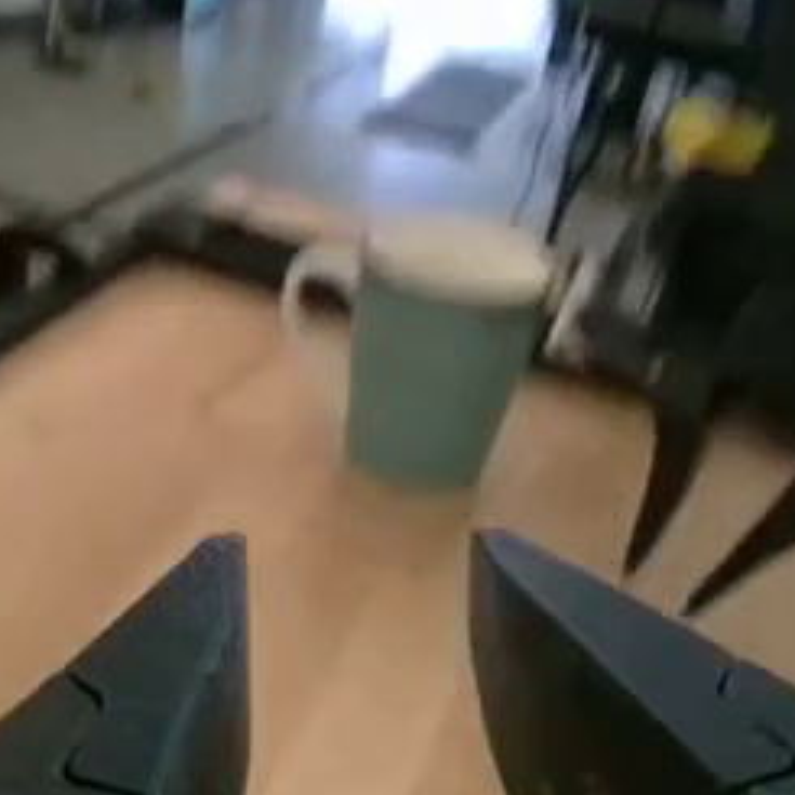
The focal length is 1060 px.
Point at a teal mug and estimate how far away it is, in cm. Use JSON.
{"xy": [446, 277], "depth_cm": 48.9}
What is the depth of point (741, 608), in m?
0.49
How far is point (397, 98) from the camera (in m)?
4.51
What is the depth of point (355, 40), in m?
5.12
